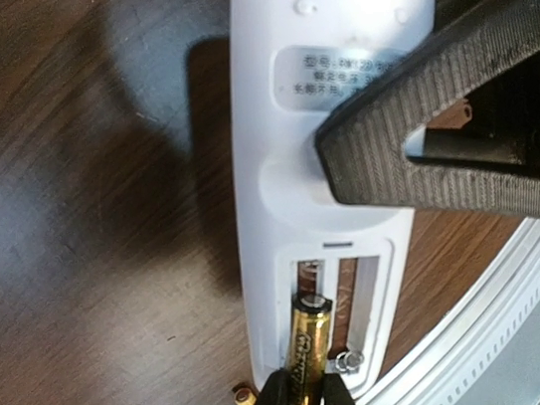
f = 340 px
Using a heat-style depth colormap where near is light and far is dark, would the golden battery at pixel 311,307 or the white remote control at pixel 318,29 be the darker patch? Answer the golden battery at pixel 311,307 or the white remote control at pixel 318,29. -> The golden battery.
Would a camera move just long enough to touch the white remote control at pixel 318,29 be too short to touch the golden battery at pixel 311,307? -> Yes.
